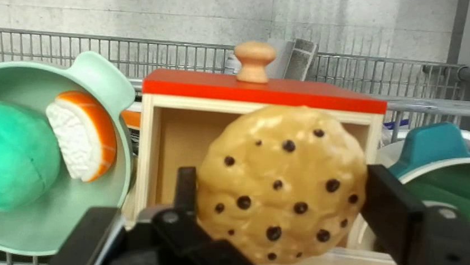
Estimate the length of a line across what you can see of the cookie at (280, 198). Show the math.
Real size ≈ 6.4 cm
Edges: (279, 263), (283, 106)
Size in the image = √((283 - 279)² + (263 - 106)²) = 157 px
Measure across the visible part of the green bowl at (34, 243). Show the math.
Real size ≈ 11.6 cm
Edges: (21, 62), (44, 255)
Size in the image = √((44 - 21)² + (255 - 62)²) = 194 px
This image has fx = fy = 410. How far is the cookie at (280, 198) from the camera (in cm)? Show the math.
Depth = focal length · real size / size in the image = 410 · 6.4 / 157 = 16.7 cm
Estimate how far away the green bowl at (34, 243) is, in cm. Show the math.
Depth = focal length · real size / size in the image = 410 · 11.6 / 194 = 24.5 cm
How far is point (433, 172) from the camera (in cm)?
26.0
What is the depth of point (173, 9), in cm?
93.4
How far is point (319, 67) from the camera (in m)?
0.888
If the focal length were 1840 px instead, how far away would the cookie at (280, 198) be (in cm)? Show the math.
Depth = focal length · real size / size in the image = 1840 · 6.4 / 157 = 75.0 cm
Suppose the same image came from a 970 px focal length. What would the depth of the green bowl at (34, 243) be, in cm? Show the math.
Depth = focal length · real size / size in the image = 970 · 11.6 / 194 = 58.0 cm
